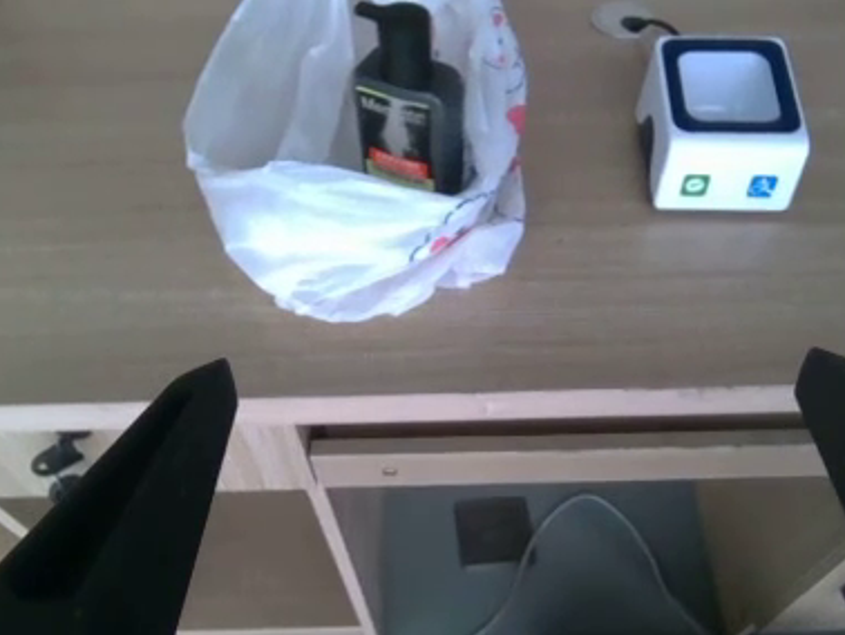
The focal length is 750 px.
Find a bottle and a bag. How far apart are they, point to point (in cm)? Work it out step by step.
Bottle: pixel (407, 86), depth ≈ 43.1 cm
Bag: pixel (343, 240), depth ≈ 42.4 cm
Offset in the image plane ≈ 9.9 cm
Depth offset = 43.1 - 42.4 = 0.7 cm
Straight-line distance = sqrt(offset in the image plane^2 + depth offset^2) = sqrt(9.9^2 + 0.7^2) = 9.9 cm
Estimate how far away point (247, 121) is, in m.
0.531
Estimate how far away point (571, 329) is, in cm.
45.9
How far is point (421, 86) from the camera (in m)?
0.431
